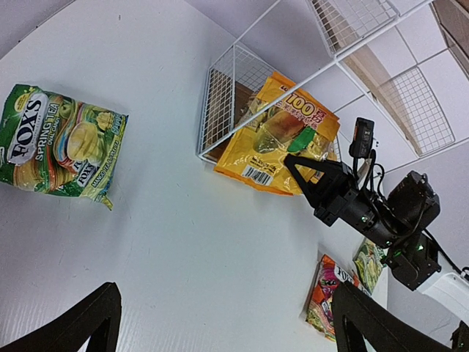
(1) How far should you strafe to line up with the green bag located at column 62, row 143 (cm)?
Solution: left 17.6
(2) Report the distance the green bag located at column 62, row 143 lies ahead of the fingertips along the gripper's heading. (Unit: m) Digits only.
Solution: 0.155
